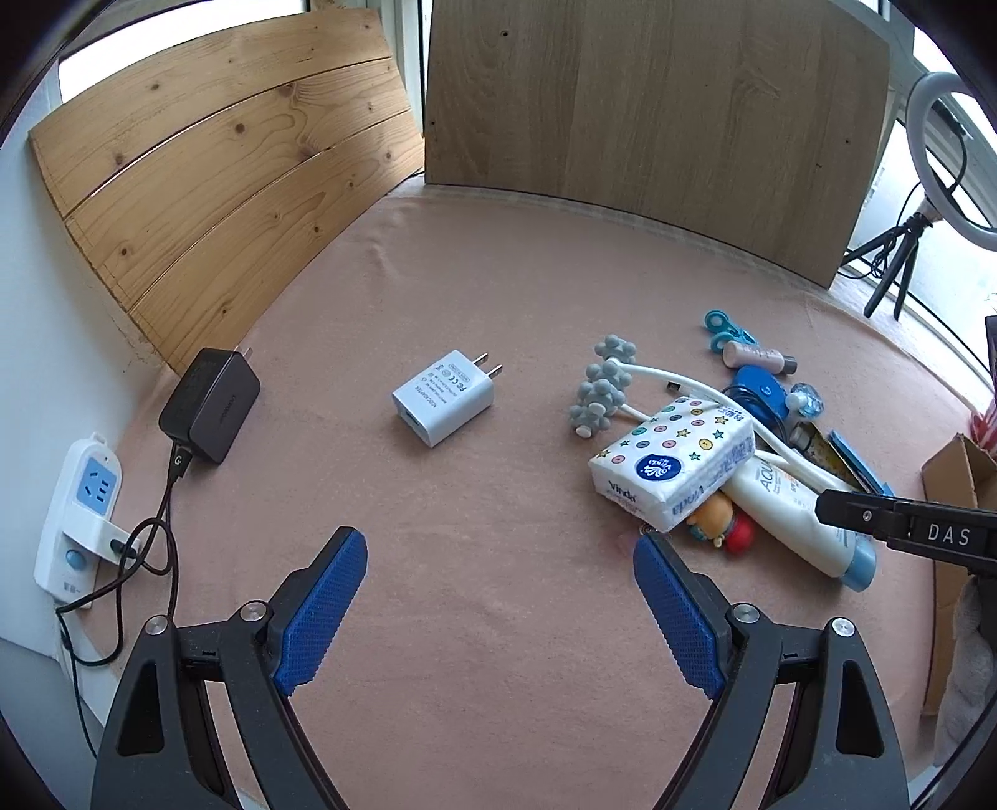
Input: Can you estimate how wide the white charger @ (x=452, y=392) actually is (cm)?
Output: 4.9 cm.
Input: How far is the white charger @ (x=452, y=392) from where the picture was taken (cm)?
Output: 20.2 cm.
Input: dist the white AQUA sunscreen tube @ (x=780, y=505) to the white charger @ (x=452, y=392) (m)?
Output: 0.189 m.
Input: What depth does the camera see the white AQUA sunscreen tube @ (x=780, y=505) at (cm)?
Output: 16.2 cm.
